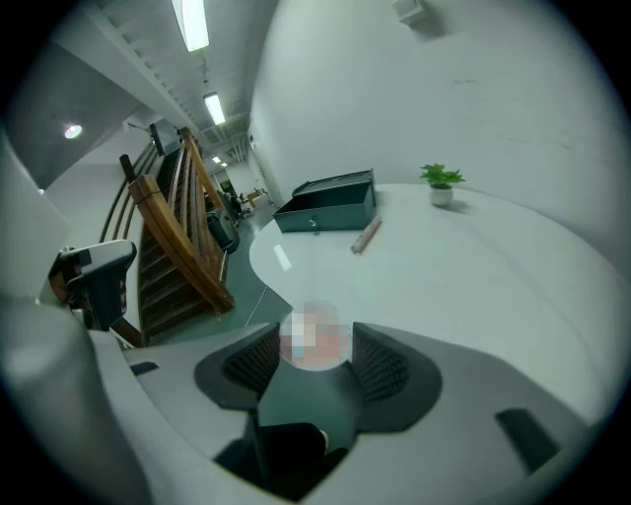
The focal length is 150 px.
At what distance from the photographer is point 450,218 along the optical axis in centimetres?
24.0

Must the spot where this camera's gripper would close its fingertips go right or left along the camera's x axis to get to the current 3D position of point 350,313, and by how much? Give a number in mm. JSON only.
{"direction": "right", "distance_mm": 47}

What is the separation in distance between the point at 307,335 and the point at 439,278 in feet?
0.567

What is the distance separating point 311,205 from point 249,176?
16.392 ft

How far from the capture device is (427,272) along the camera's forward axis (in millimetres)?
169

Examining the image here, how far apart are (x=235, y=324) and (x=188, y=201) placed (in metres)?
1.568

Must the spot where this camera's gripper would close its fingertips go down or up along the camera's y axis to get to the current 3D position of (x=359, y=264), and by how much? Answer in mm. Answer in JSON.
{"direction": "up", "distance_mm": 31}

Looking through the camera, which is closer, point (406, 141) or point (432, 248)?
point (432, 248)

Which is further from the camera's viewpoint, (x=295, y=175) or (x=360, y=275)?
(x=295, y=175)

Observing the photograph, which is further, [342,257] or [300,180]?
[300,180]

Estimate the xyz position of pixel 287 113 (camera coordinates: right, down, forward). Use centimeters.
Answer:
(-25.0, -122.1, 103.9)

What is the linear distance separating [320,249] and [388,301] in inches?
6.36

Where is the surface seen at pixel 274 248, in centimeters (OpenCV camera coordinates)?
(-9.8, -0.6, 34.7)

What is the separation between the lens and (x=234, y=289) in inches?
59.24

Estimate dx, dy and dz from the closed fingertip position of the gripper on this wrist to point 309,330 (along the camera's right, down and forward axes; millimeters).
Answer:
(2, 12, 5)

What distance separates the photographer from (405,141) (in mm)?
423

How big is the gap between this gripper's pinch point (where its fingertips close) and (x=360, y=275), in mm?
120

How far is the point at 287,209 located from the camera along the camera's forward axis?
42.3 cm

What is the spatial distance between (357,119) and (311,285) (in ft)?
2.504

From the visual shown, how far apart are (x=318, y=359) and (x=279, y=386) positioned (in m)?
0.821

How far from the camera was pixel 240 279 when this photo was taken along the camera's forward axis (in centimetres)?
162.8

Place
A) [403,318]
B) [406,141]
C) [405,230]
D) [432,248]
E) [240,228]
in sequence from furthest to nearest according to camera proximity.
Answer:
1. [240,228]
2. [406,141]
3. [405,230]
4. [432,248]
5. [403,318]

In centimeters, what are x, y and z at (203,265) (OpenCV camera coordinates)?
(-93.7, 12.8, 107.2)

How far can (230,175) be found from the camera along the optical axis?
4065 mm

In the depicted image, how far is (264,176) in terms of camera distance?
10.864 ft

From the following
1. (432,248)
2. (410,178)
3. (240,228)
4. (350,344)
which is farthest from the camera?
(240,228)

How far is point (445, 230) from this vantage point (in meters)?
0.219
